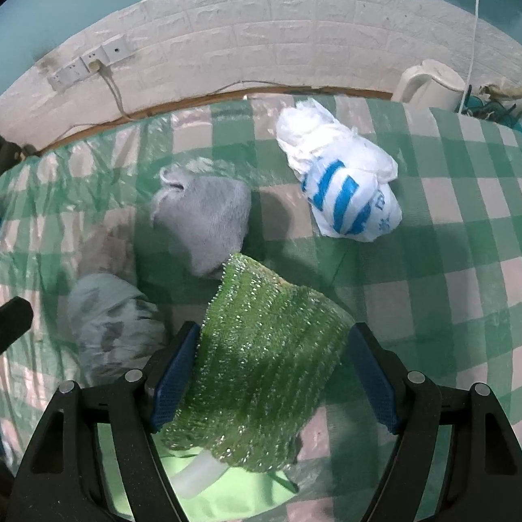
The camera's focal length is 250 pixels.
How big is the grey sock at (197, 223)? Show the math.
Real span ≈ 4.4 cm
Edges: (188, 268), (208, 176)
Apparent span = √((208 − 188)² + (268 − 176)²) = 94 px
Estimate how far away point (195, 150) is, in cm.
15.6
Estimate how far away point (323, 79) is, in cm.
57.6
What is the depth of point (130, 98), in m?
0.580
